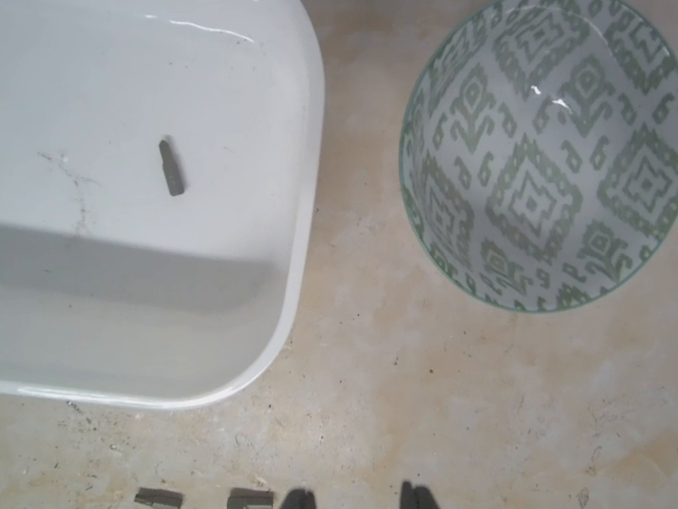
(1) Can you confirm the patterned bowl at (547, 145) lies to the right of the end effector?
(a) No
(b) Yes
Solution: b
(2) Suppose you drive the end effector forward by 30 cm. Would you still come up short of the patterned bowl?
(a) No
(b) Yes
Solution: a
